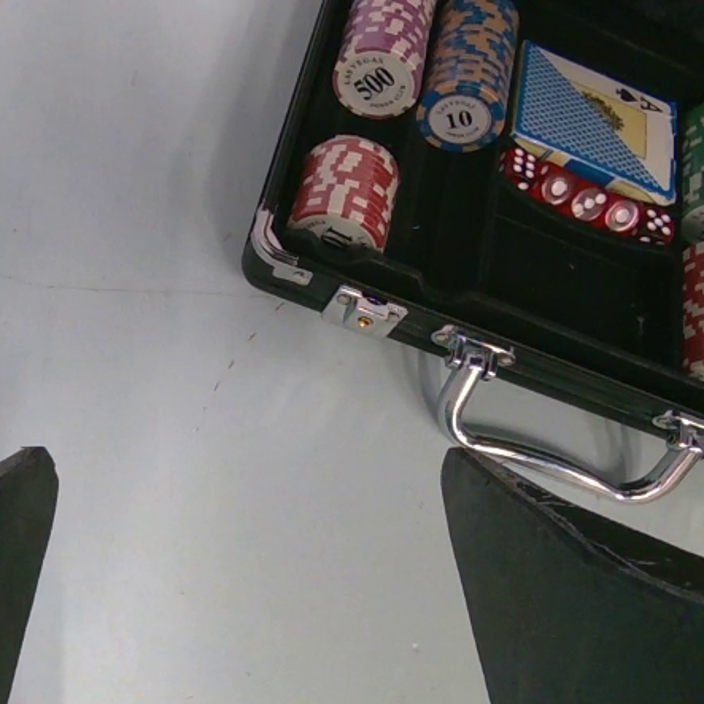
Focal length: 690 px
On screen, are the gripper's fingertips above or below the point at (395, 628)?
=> In the image, the gripper's fingertips are above the point at (395, 628).
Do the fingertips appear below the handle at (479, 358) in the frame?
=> Yes.
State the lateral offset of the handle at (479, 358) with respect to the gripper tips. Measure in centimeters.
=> Approximately 9.1 cm to the right.
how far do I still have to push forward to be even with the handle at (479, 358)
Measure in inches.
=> Still 3.7 in.
